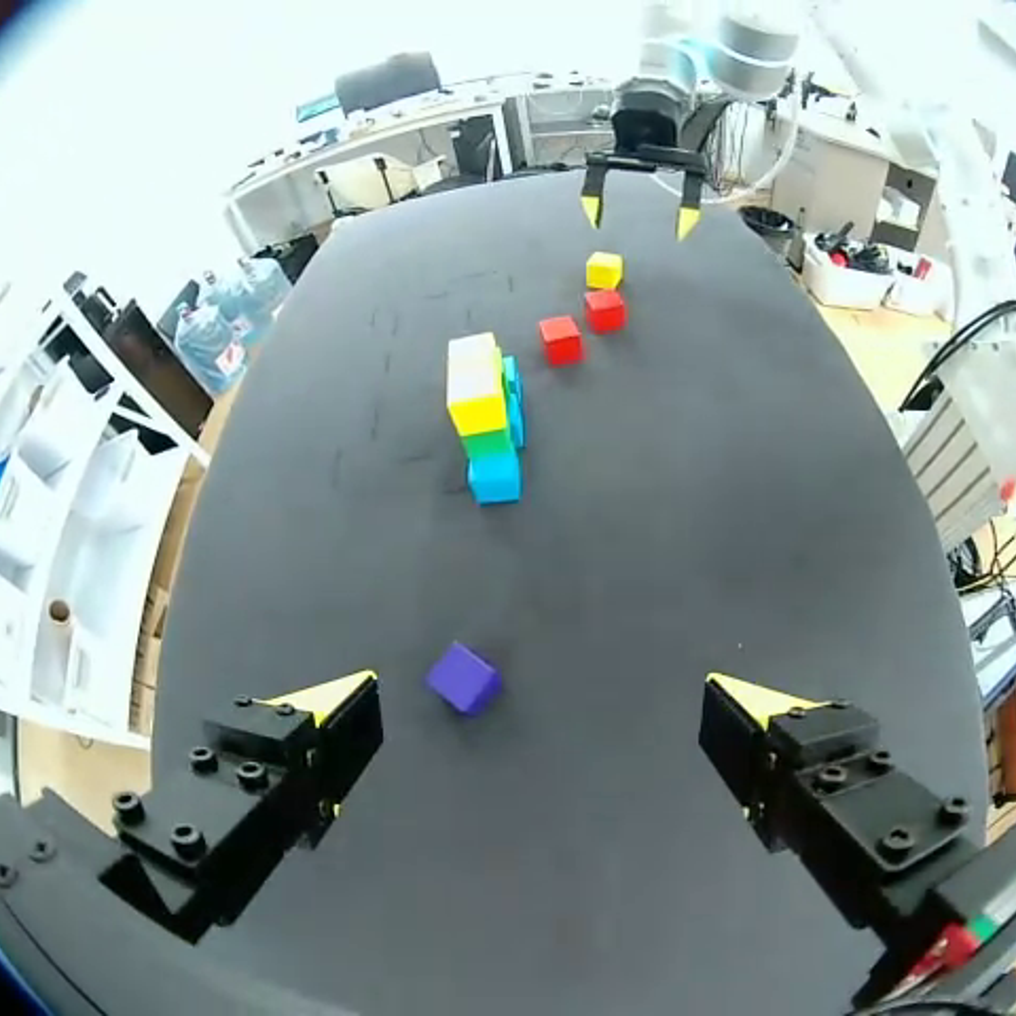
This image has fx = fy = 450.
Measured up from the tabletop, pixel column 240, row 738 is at 0.207 metres.
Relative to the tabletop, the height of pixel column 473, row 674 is 0.028 metres.
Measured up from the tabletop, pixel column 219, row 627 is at 0.000 metres.
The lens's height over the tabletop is 0.271 metres.
